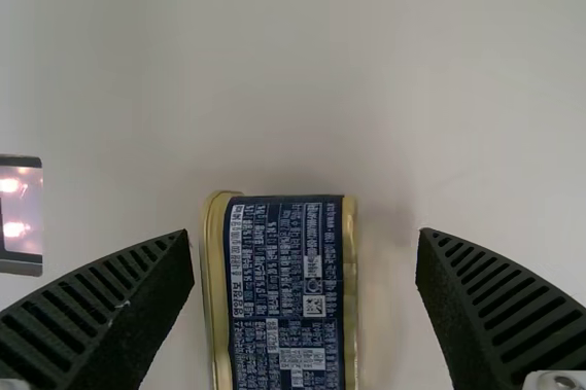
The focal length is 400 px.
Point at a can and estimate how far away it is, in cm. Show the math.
Position in the image: (278, 254)
Edge pixels: (206, 325), (356, 322)
Size in pixels = sqrt((356 - 206)**2 + (325 - 322)**2) = 150 px
True size ~ 5.3 cm
Distance = focal length * true size / size in pixels = 400 * 5.3 / 150 = 14.1 cm
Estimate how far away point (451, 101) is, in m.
0.18
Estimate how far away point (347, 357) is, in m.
0.14
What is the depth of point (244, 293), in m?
0.14
